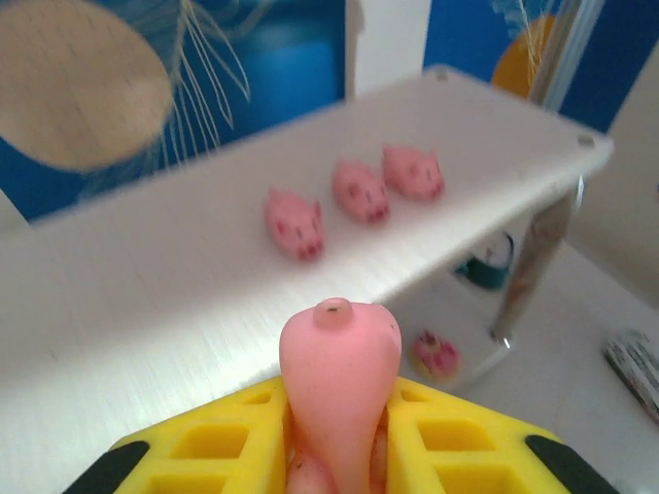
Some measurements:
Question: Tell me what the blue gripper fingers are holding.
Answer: The gripper fingers are yellow; they hold a pink rubbery toy.

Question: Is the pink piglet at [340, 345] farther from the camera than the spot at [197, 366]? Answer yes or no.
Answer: no

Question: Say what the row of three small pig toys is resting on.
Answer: The white tabletop

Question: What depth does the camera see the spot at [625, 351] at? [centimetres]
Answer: 54.2 cm

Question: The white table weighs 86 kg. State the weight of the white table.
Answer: The white table weighs 86 kg.

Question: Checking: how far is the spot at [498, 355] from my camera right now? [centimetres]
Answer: 51.3 cm

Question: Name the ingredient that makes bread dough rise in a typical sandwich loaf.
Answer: Yeast

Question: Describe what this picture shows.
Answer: A yellow gripper holds a pink rubbery toy in front of a white table with three pink pig toys on it, with a blue background behind.

